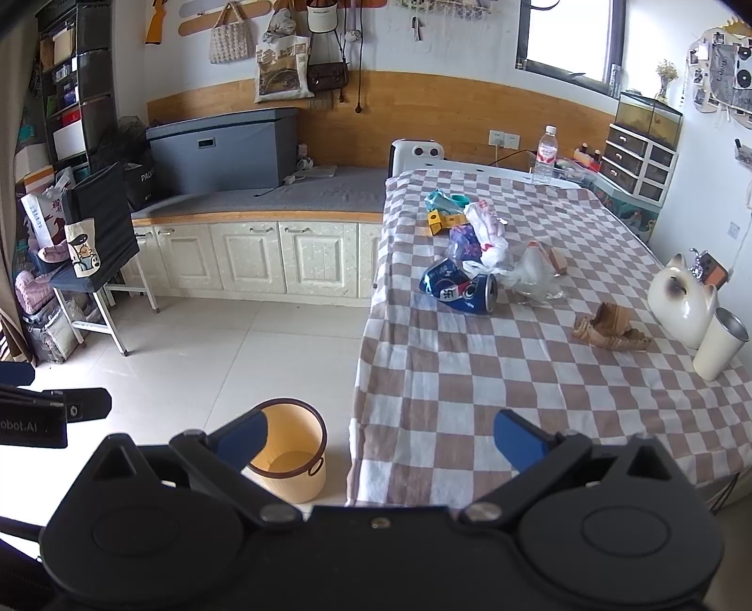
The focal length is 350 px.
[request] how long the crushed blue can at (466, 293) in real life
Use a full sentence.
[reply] The actual length of the crushed blue can at (466, 293) is close to 10.7 cm.
